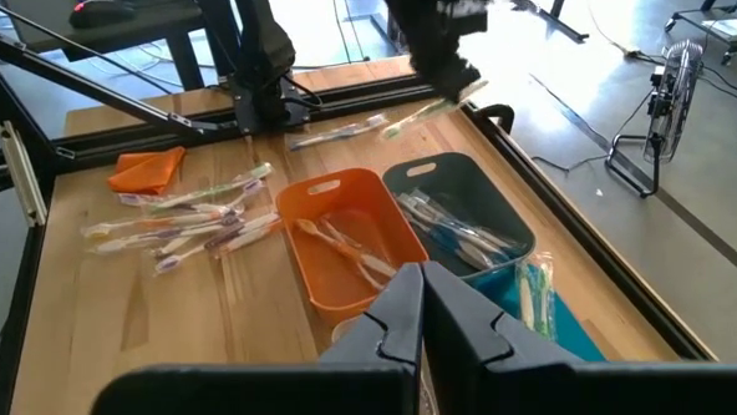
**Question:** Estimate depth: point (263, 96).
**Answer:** approximately 0.717 metres

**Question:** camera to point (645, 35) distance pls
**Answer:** approximately 2.889 metres

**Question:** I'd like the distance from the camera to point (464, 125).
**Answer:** approximately 0.775 metres

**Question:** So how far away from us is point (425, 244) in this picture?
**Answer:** approximately 0.578 metres

